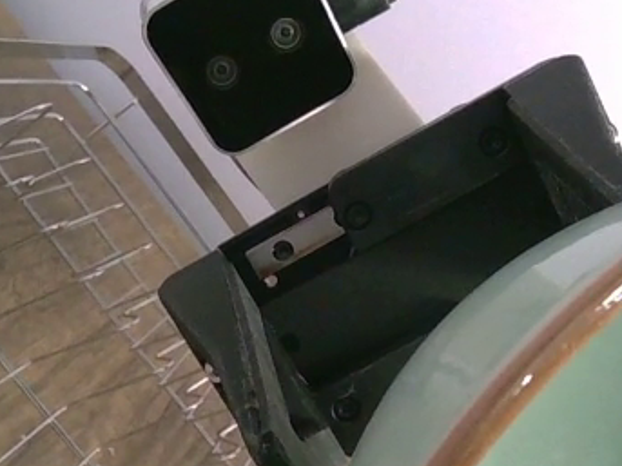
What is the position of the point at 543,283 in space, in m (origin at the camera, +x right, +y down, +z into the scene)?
(0.023, 0.005, 0.071)

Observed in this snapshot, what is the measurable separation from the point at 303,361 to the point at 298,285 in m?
0.022

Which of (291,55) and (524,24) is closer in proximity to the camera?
(291,55)

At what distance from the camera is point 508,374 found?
0.200 ft

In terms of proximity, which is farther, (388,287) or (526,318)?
(388,287)

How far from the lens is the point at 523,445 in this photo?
11.2 centimetres

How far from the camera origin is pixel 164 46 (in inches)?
6.86

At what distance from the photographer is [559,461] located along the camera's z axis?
0.116m

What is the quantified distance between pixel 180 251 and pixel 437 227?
0.503 metres

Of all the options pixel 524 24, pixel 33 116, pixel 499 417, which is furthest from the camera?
pixel 524 24

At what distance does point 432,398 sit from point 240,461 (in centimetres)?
50.7

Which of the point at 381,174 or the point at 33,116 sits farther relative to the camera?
the point at 33,116

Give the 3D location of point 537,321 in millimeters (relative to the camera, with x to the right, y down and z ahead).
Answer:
(20, 8, 63)

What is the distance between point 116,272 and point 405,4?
13.97 inches

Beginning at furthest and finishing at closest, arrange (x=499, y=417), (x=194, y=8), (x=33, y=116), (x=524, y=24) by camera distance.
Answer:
(x=524, y=24), (x=33, y=116), (x=194, y=8), (x=499, y=417)

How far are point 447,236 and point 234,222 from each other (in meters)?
0.353

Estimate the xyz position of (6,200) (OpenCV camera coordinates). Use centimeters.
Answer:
(-21.0, -2.2, 50.1)

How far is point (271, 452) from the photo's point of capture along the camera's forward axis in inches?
4.79

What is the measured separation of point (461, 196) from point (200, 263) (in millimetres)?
71

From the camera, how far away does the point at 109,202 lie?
618 millimetres

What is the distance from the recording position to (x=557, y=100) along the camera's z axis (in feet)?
0.534

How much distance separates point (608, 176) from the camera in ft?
0.433

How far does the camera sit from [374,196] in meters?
0.189
